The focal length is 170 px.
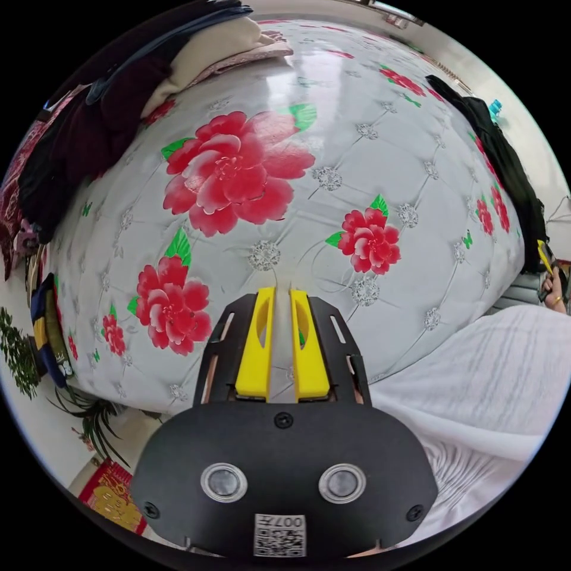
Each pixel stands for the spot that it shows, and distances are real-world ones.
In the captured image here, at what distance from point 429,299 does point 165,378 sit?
49.4 cm

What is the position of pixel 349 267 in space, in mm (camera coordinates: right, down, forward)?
(82, -29, 212)

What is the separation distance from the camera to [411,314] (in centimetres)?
22.0

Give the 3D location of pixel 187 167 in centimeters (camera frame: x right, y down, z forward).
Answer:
(-16.4, -19.8, 19.5)

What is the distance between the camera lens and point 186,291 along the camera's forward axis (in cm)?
21.7

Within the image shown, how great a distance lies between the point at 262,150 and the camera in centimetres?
19.5

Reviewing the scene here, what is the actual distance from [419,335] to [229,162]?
41.1 centimetres

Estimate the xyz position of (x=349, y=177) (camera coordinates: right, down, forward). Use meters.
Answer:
(0.089, -0.162, 0.198)

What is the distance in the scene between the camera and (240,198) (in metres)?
0.203

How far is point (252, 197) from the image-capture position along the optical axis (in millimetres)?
203

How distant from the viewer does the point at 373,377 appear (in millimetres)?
229

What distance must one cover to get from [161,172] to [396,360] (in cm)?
51.8

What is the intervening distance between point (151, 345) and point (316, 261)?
0.315m

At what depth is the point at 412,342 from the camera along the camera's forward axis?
8.80 inches

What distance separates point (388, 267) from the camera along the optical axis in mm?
212

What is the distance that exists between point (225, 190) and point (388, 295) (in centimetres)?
28.1

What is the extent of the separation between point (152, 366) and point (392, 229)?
18.72 inches

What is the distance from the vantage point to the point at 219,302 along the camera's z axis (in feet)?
0.715
